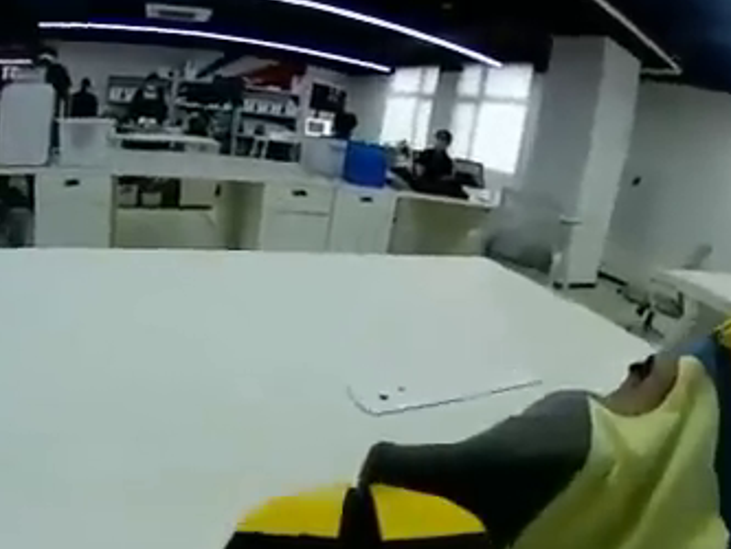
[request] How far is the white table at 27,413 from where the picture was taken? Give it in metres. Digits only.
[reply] 0.358
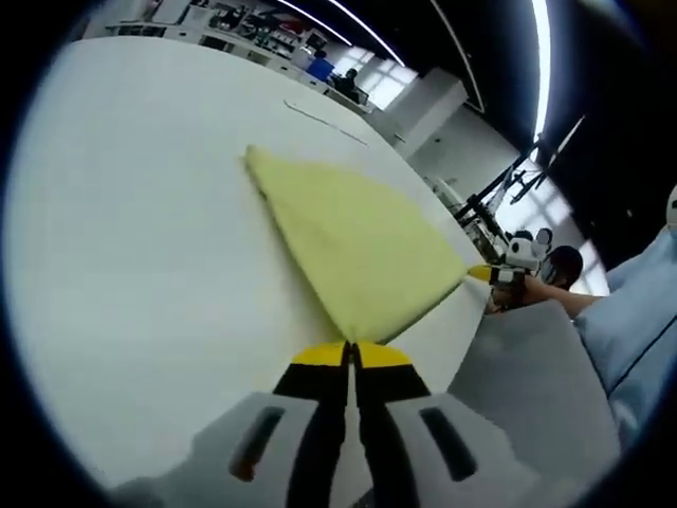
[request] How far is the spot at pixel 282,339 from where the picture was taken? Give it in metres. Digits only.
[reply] 0.113
